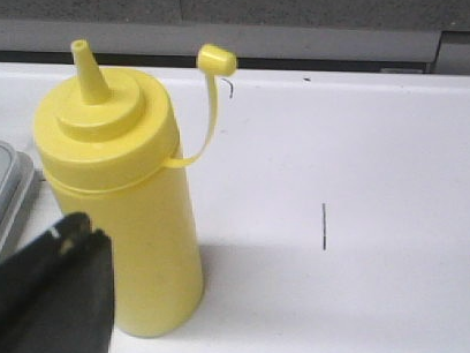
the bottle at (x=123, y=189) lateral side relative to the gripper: Left.
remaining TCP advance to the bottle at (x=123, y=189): 0.12 meters.
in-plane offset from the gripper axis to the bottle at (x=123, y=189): Left 0.07 meters, down 0.06 meters.
